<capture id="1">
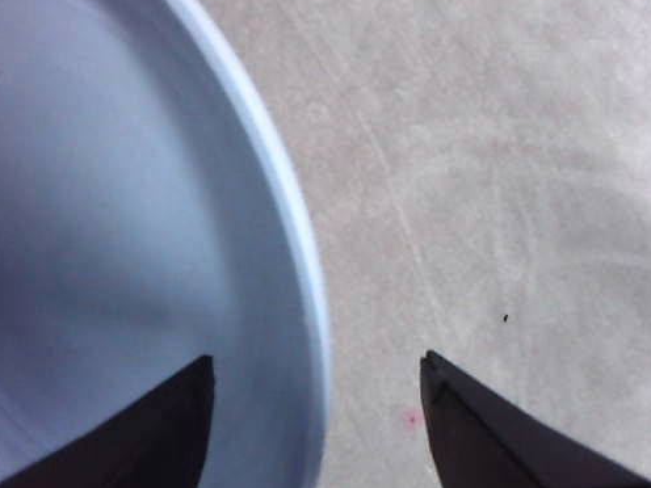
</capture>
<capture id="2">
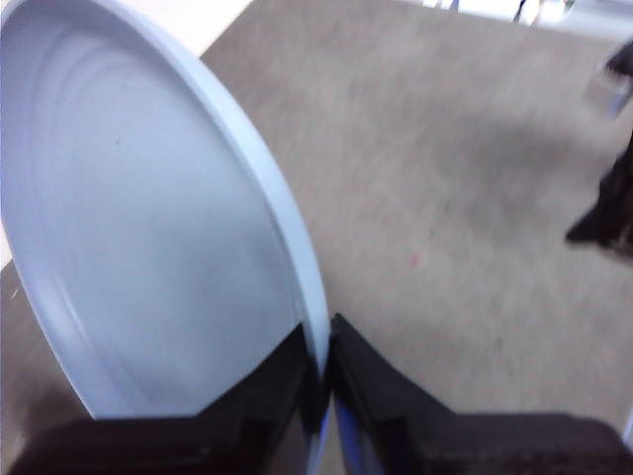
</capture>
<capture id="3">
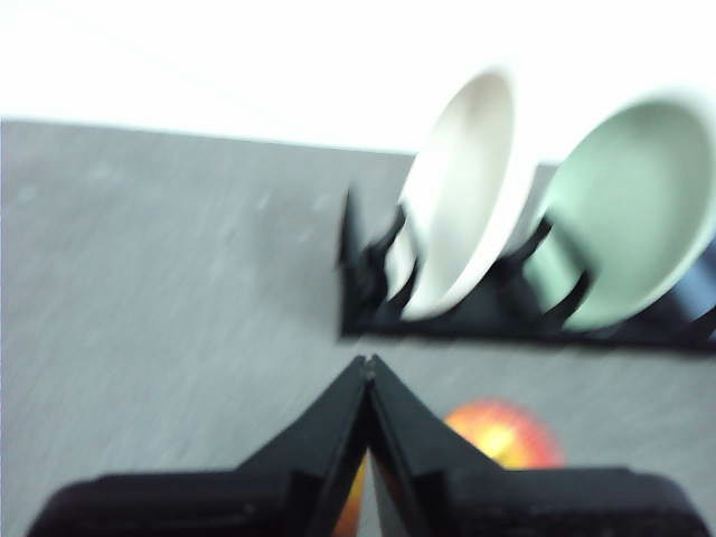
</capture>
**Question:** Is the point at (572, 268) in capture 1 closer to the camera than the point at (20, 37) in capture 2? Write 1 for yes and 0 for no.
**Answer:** 0

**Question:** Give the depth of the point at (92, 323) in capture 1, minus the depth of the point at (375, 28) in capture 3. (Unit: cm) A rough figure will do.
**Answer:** -50 cm

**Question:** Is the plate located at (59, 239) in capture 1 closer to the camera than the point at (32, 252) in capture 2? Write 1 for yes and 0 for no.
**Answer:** 1

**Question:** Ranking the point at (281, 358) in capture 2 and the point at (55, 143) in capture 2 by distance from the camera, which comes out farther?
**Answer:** the point at (55, 143) in capture 2

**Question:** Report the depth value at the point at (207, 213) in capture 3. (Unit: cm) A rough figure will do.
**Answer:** roughly 55 cm

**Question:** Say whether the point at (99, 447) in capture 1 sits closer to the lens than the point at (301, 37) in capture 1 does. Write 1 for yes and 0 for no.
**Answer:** 1

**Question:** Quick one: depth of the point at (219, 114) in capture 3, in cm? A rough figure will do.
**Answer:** roughly 71 cm

